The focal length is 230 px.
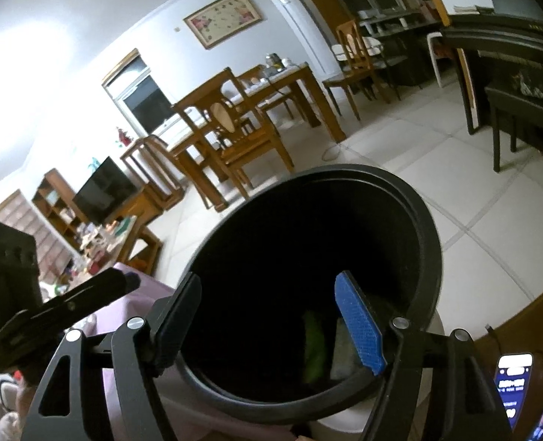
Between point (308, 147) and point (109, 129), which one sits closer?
point (308, 147)

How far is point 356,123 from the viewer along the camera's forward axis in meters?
2.212

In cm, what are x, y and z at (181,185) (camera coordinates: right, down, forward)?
(-148.7, -59.0, 364.0)

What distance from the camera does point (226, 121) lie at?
4.755 ft

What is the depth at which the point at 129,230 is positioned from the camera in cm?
199.0

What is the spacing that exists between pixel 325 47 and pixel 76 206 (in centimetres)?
494.1

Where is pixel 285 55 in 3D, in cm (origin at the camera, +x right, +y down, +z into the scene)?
(24.5, -260.9, 301.8)

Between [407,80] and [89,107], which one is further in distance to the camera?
[89,107]

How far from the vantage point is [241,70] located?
305.8cm

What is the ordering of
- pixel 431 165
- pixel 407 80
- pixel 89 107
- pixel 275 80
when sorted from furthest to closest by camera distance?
pixel 89 107
pixel 407 80
pixel 275 80
pixel 431 165

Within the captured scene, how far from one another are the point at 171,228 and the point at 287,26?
3529 millimetres

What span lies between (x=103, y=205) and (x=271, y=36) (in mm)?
3943

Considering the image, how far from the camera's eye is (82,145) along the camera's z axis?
294.9 centimetres

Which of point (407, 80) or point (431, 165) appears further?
point (407, 80)

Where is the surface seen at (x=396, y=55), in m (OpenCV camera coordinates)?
(1.544, -2.005, 1.994)

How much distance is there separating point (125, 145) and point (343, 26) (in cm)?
342.8

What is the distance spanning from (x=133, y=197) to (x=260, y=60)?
9.600 ft

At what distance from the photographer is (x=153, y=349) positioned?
59 mm

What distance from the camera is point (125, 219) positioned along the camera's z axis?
2.194 metres

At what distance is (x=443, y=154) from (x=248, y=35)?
325.6cm

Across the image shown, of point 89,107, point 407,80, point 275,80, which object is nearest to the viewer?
point 275,80

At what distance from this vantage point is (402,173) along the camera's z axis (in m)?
1.340

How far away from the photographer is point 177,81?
2963 millimetres
